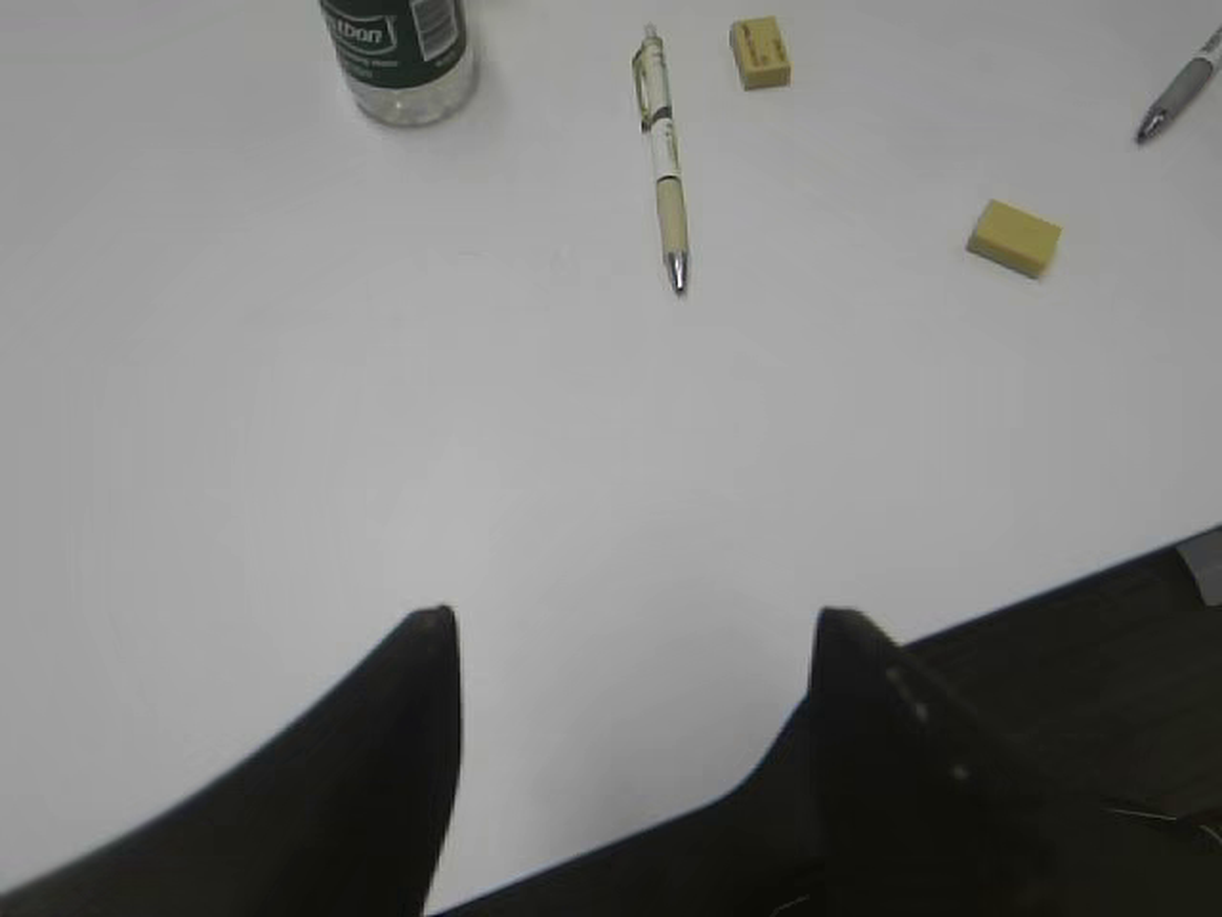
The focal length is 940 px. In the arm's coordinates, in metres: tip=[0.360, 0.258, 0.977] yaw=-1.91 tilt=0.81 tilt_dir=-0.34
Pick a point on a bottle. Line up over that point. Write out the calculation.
Bottle: at (405, 52)
Where the gripper would land: (615, 790)
Gap right in the picture ≈ -0.089 m
Gap up in the picture ≈ 0.279 m
Picture right, in the arm's axes = (cos(yaw), sin(yaw)) = (cos(-1.91), sin(-1.91)) = (-0.333, -0.943)
Picture up, in the arm's axes = (-sin(yaw), cos(yaw)) = (0.943, -0.333)
Move = gap right * picture right + gap up * picture up = -0.089 * (-0.333, -0.943) + 0.279 * (0.943, -0.333) = (0.293, -0.009) m
Target = tip + move = (0.360, 0.258) + (0.293, -0.009) = (0.653, 0.249) m
Distance to move = sqrt(0.293^2 + (-0.009)^2) = 0.293 m
Lined up before moving (within 0.02 m)? 0.293 >= 0.02, so no
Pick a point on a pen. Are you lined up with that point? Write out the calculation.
Pen: at (652, 62)
Where the gripper would land: (615, 790)
Gap right in the picture ≈ 0.013 m
Gap up in the picture ≈ 0.311 m
Picture right, in the arm's axes = (cos(yaw), sin(yaw)) = (cos(-1.91), sin(-1.91)) = (-0.333, -0.943)
Picture up, in the arm's axes = (-sin(yaw), cos(yaw)) = (0.943, -0.333)
Move = gap right * picture right + gap up * picture up = 0.013 * (-0.333, -0.943) + 0.311 * (0.943, -0.333) = (0.289, -0.116) m
Target = tip + move = (0.360, 0.258) + (0.289, -0.116) = (0.649, 0.142) m
Distance to move = sqrt(0.289^2 + (-0.116)^2) = 0.311 m
Lined up (within 0.02 m)? 0.311 >= 0.02, so no
